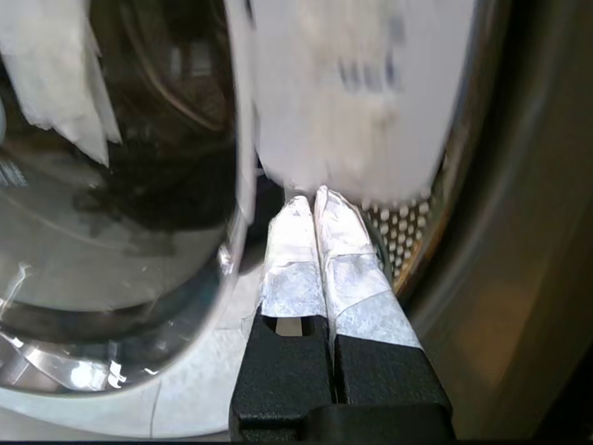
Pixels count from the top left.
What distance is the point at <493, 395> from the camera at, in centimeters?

Roughly 23.2 cm.

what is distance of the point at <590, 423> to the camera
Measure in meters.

0.209 m.

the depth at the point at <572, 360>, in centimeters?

I'd estimate 20.6 cm.

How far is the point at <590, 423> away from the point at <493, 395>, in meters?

roughly 0.044 m

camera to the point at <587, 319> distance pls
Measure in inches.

7.5 in, roughly.

